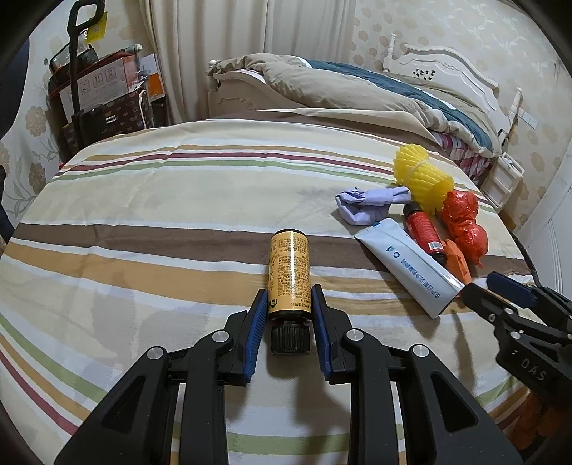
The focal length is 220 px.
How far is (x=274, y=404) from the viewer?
0.09 m

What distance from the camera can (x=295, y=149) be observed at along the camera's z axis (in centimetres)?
25.6

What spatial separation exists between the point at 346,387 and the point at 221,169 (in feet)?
0.73

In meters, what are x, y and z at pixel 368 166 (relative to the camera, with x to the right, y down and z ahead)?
(0.101, -0.092, 0.249)

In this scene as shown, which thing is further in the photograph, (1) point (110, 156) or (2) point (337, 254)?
(1) point (110, 156)

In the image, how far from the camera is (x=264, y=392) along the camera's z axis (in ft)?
0.31

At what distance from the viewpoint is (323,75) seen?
1.647ft

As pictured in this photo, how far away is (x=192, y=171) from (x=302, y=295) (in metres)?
0.18

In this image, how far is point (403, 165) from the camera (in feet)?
0.65

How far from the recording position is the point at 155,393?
44 mm

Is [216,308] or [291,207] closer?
[216,308]

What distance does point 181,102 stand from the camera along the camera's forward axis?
4.503 feet

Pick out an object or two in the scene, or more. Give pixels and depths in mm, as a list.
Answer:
- yellow-labelled cylindrical bottle [288, 273]: 114 mm
- striped bedsheet [150, 200]: 182 mm

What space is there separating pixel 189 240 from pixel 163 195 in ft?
0.23

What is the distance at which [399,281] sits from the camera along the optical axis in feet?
0.46

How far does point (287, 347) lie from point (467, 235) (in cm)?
17.9

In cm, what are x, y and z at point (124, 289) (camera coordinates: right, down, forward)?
(-11.6, 3.5, 12.2)

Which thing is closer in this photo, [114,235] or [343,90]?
[114,235]
